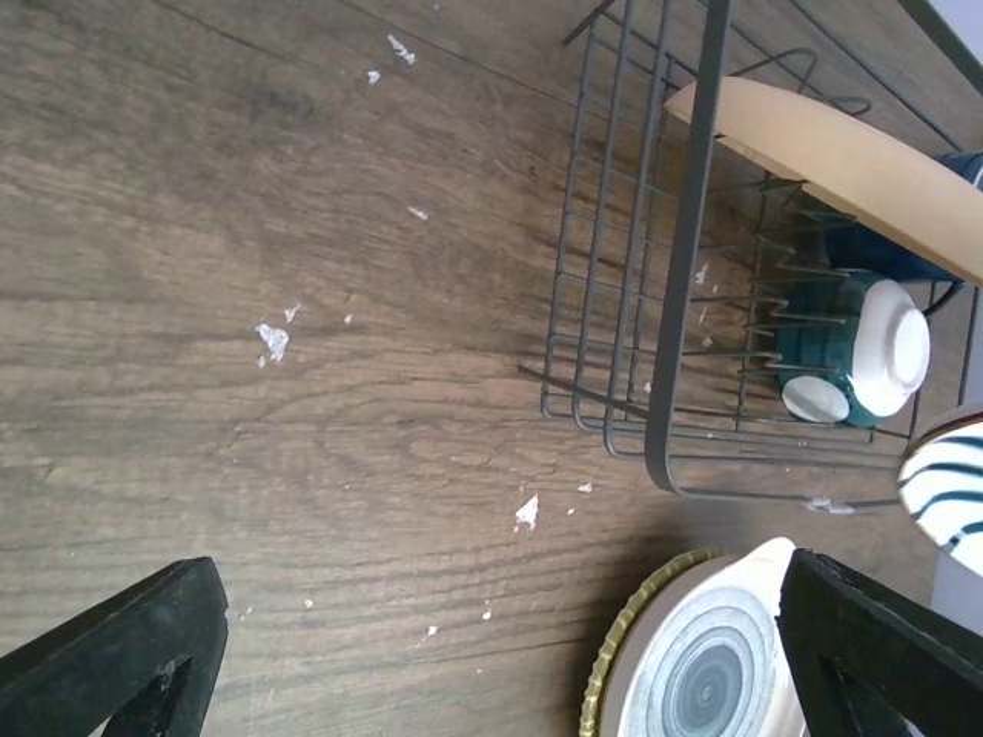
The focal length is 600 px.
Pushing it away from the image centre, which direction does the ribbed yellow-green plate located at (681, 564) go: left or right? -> right
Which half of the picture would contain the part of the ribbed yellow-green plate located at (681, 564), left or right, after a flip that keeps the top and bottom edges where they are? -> left
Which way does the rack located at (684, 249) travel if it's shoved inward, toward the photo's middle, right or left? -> left
